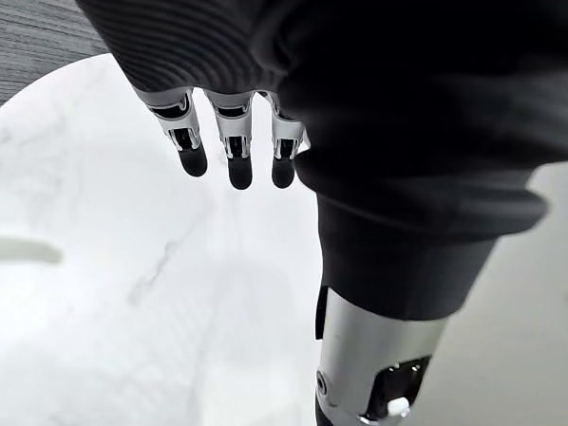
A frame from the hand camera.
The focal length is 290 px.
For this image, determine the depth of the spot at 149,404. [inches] ~10.9 inches.
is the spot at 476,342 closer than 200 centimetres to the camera Yes.
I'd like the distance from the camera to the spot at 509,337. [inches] ~25.1 inches.
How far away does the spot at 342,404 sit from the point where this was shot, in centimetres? ~7.8 centimetres.
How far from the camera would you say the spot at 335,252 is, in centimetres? ~6.5 centimetres.
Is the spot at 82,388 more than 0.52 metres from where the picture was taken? No.
